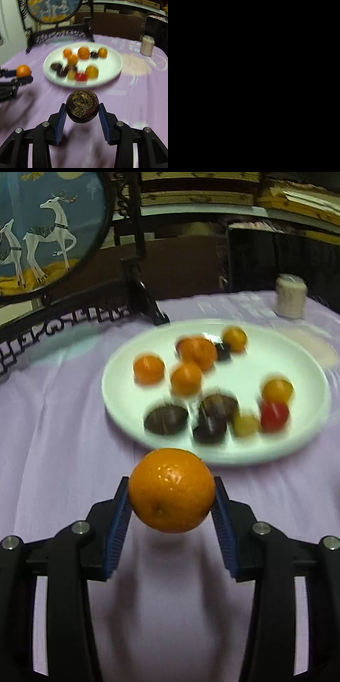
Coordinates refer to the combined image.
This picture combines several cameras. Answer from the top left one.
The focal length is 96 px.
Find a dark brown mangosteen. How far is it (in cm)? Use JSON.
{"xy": [82, 108], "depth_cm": 10.3}
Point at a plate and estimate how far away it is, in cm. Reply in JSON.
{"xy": [115, 60], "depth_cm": 30.7}
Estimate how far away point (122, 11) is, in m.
0.85
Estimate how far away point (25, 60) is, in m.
0.40
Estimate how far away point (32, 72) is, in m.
0.32
